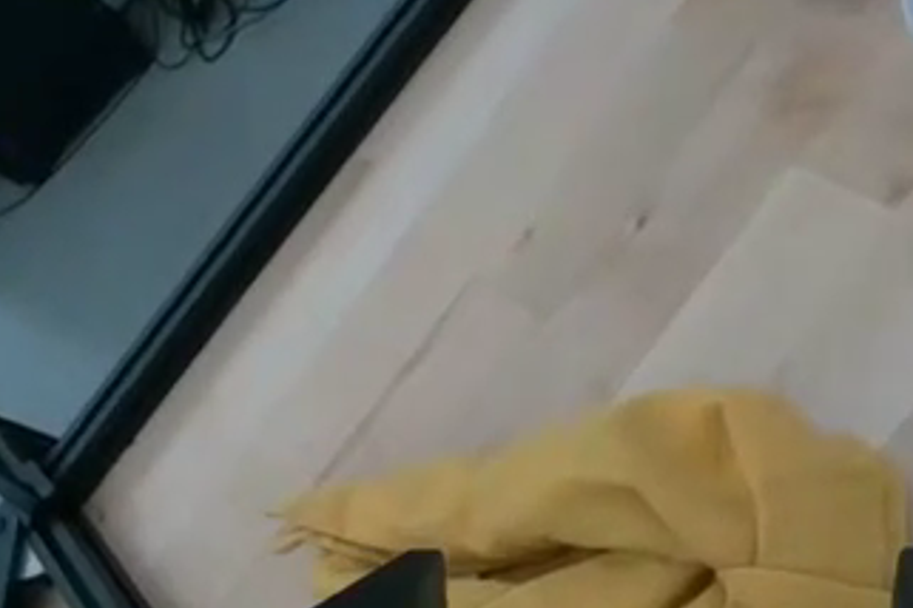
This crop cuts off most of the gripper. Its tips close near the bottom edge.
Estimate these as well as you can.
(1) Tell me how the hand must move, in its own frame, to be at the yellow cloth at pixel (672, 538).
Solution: Right 0.5 in, down 2.3 in and forward 5.4 in.
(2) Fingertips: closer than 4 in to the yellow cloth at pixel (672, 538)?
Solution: No.
